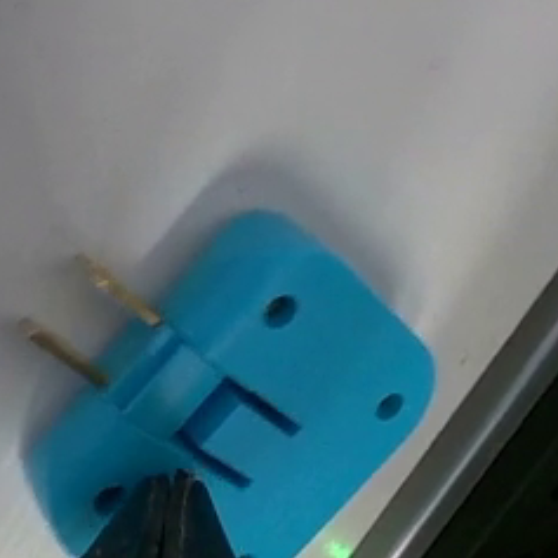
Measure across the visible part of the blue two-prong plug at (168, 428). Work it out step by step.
Actual span ≈ 6.3 cm
Endpoints: (60, 537), (338, 259)
Span in pixels = √((338 - 60)² + (537 - 259)²) = 393 px
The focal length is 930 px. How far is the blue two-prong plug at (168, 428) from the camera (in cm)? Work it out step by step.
Depth = focal length · actual span / span in pixels = 930 · 6.3 / 393 = 14.9 cm
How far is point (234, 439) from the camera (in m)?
0.151
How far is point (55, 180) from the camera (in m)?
0.131
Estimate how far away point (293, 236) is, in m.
0.142
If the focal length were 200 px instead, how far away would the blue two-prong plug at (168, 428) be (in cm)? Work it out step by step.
Depth = focal length · actual span / span in pixels = 200 · 6.3 / 393 = 3.2 cm
